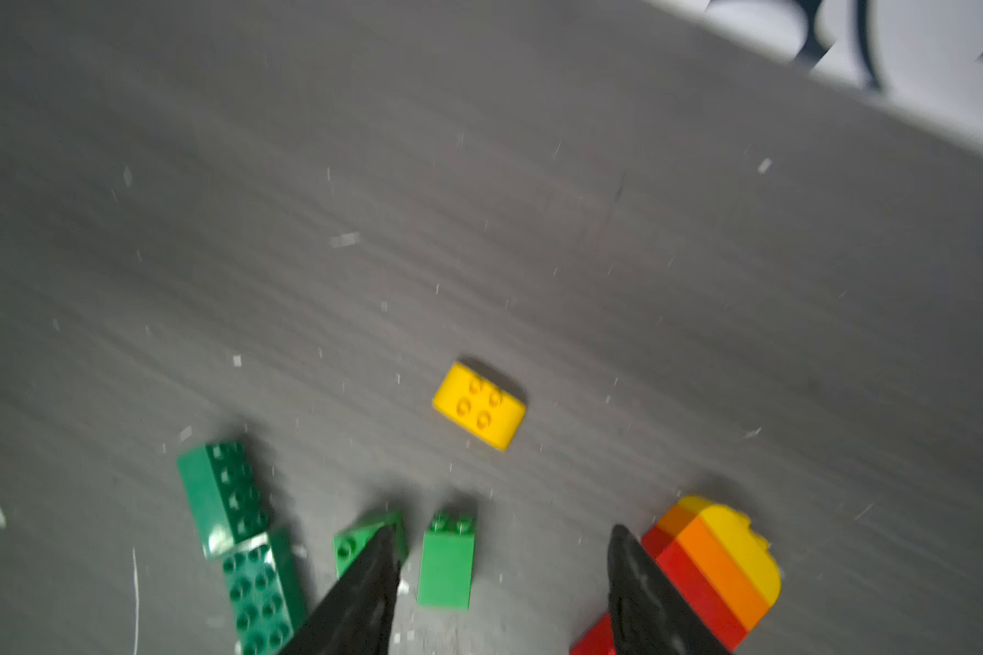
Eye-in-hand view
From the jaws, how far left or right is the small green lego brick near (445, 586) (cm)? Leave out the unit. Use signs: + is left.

4

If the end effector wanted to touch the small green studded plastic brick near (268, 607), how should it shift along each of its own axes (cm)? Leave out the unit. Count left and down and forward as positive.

15, 15, 7

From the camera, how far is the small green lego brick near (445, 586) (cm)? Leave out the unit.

22

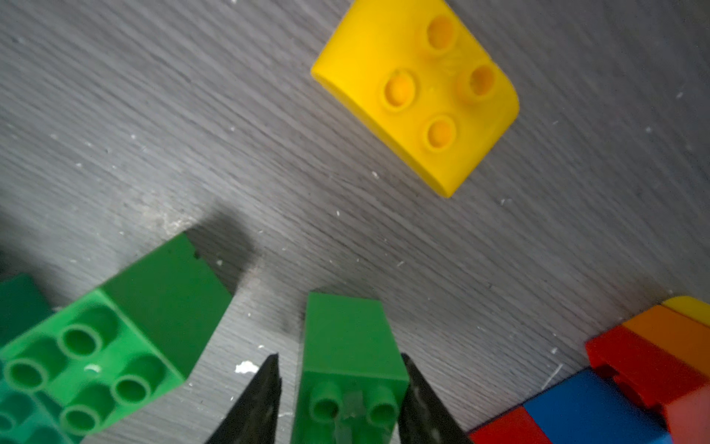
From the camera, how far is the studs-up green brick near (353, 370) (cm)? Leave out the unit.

7

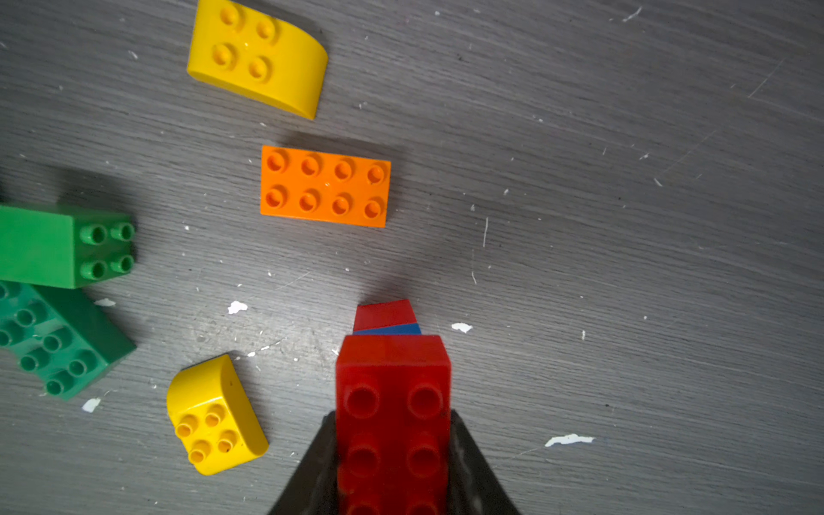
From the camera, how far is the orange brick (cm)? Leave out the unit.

14

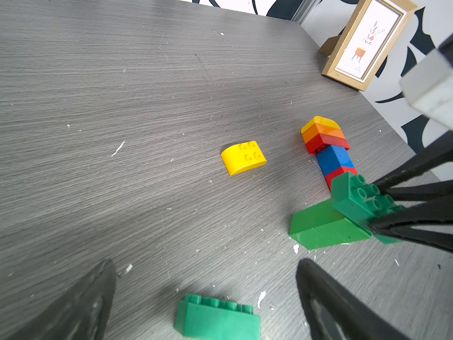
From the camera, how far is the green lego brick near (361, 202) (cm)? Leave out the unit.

16

